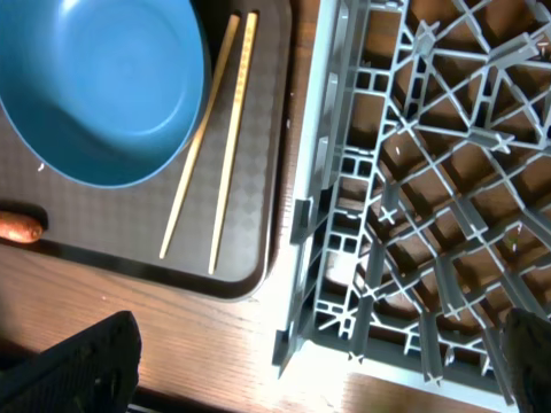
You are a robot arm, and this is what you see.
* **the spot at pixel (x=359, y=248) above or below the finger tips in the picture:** above
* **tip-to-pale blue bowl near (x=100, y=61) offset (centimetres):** left 20, up 5 and forward 29
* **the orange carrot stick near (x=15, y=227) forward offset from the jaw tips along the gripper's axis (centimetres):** 27
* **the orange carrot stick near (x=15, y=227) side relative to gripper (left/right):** left
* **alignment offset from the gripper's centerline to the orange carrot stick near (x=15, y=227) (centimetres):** left 31 and down 11
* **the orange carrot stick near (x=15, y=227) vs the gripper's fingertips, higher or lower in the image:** higher
